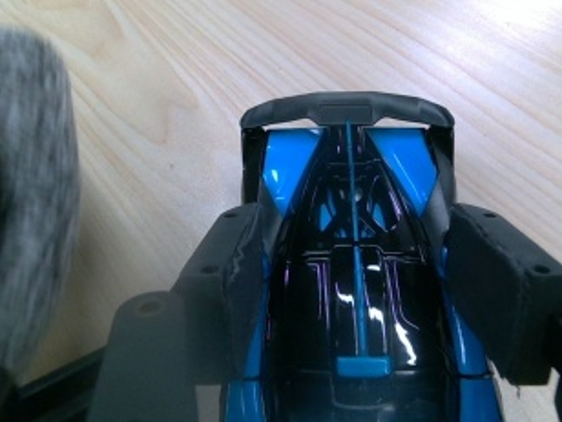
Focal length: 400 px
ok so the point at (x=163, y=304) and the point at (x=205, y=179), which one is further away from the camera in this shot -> point at (x=205, y=179)
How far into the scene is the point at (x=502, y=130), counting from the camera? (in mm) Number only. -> 160
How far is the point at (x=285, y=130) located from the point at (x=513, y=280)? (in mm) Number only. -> 75
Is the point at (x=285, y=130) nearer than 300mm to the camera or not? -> Yes.
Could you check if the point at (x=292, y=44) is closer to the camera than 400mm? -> Yes.
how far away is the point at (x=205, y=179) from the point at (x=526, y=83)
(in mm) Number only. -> 153
